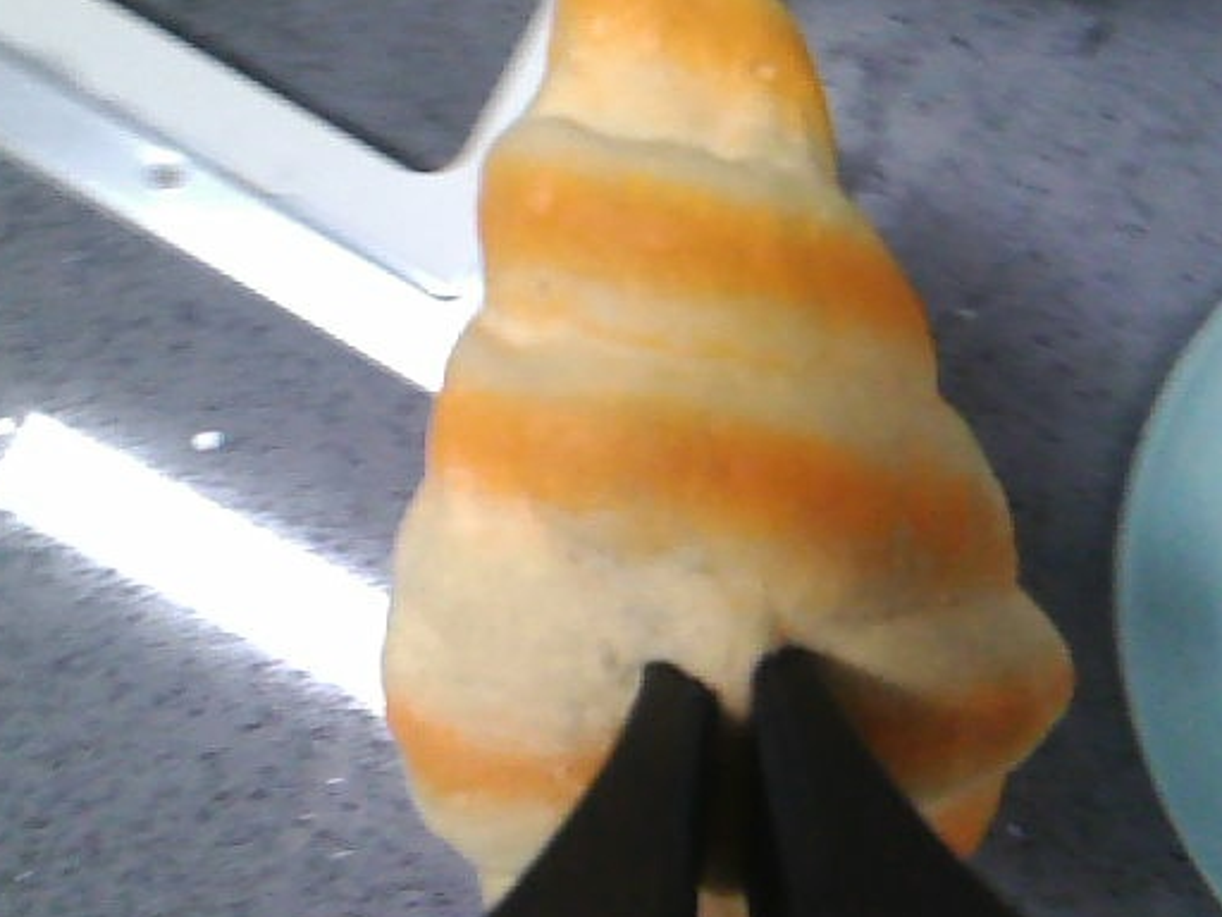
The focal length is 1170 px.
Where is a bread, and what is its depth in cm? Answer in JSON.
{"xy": [700, 459], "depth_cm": 11.3}
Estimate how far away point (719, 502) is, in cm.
11.3
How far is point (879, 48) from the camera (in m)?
0.30
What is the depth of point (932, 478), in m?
0.12
